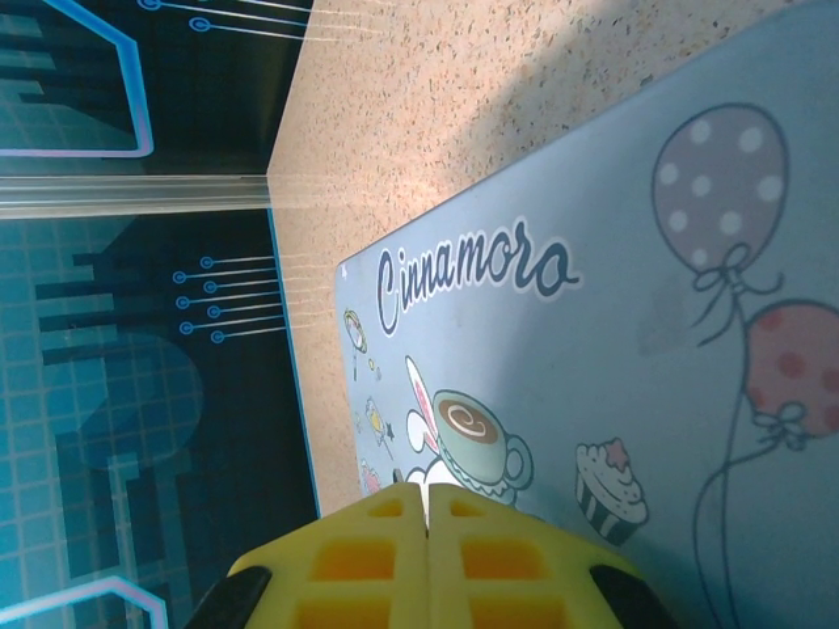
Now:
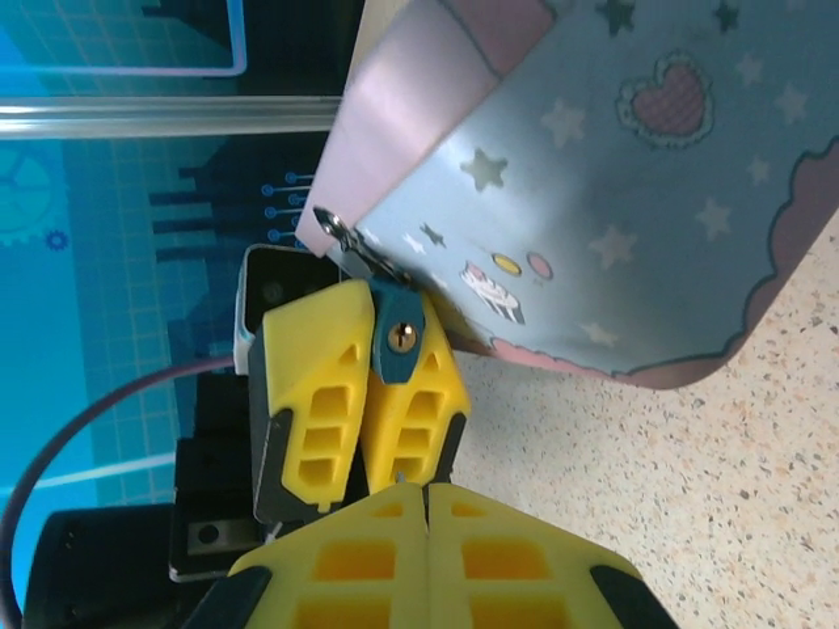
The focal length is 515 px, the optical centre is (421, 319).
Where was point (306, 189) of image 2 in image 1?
[224, 275]
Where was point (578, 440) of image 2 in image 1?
out of view
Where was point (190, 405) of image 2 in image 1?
[83, 532]
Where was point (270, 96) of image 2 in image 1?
[183, 174]
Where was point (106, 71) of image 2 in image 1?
out of view
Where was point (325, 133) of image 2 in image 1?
[246, 211]
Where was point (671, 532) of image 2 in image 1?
out of view
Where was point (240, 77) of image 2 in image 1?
[146, 158]
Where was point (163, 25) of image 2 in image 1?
[47, 110]
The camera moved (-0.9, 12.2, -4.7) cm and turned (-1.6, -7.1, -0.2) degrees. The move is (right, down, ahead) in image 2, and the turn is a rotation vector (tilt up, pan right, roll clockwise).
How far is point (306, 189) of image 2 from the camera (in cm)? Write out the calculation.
Match in image 1: (224, 275)
Lens distortion: small
With the camera's turn undone = (224, 275) rotated by (1.6, 7.1, 0.2) degrees = (294, 262)
Parallax in y = 262 - 189 = 73 px
Pixels from centre = 262 - 319 = -57 px
Depth = (focal length × move down - pixels from centre × move ahead) / parallax = (515 × 12.2 - (-57) × (-4.7)) / 73 = (6283 - 267.9) / 73 = 6015.1 / 73 = 82.4 cm
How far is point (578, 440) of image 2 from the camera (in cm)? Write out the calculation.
Match in image 1: out of view, so can't triangulate
Depth ≈ 29.4 cm
